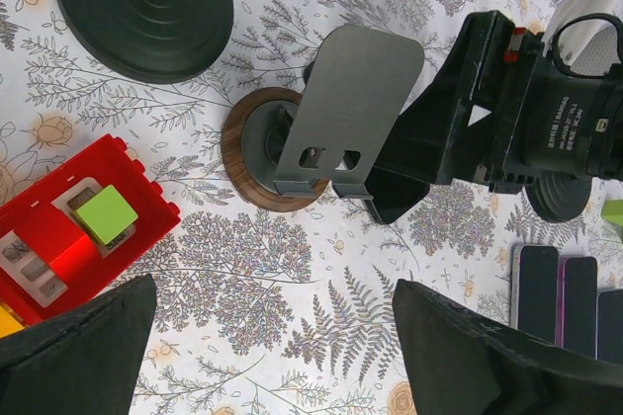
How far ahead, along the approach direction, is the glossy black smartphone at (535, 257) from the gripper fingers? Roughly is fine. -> 8 inches.
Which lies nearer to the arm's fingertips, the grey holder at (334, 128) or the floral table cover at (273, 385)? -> The grey holder.
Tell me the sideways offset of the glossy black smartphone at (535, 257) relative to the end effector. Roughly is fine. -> 11 inches right.
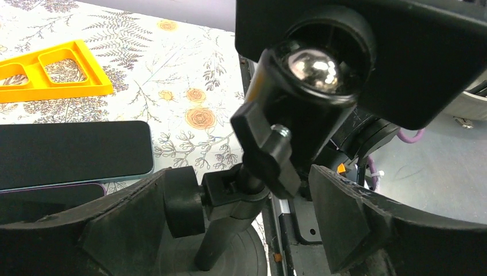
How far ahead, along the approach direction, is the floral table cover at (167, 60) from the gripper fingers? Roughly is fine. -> 10 inches.
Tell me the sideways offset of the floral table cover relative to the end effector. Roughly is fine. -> 4 inches left.
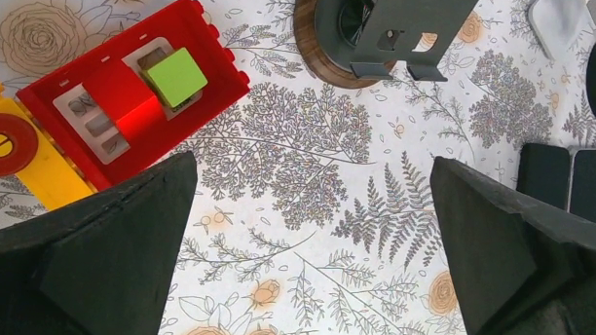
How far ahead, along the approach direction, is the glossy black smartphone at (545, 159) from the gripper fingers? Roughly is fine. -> 6 inches.
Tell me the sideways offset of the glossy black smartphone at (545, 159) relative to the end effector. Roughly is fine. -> 9 inches right.
